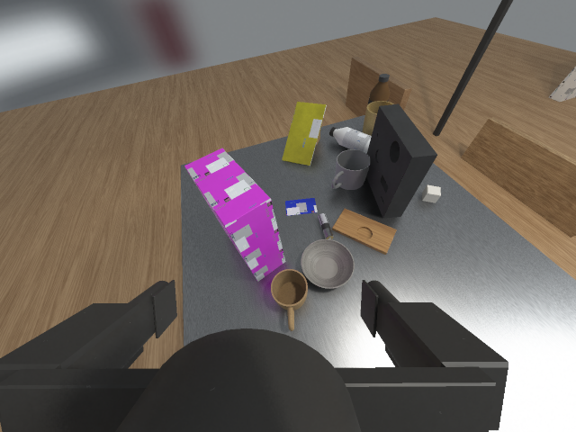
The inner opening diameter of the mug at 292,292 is 6.5 cm.
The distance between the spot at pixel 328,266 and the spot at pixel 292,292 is 10.0 cm.
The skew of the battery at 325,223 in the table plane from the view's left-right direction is 80°.
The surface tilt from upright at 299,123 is 54°.
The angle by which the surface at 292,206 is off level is 0°.
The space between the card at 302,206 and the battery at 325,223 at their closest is 2.1 cm.
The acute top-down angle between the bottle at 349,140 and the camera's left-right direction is 44°.
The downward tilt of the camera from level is 53°.
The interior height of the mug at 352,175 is 7.2 cm.
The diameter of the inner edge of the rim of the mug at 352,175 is 8.7 cm.
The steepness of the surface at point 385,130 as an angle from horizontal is 90°.
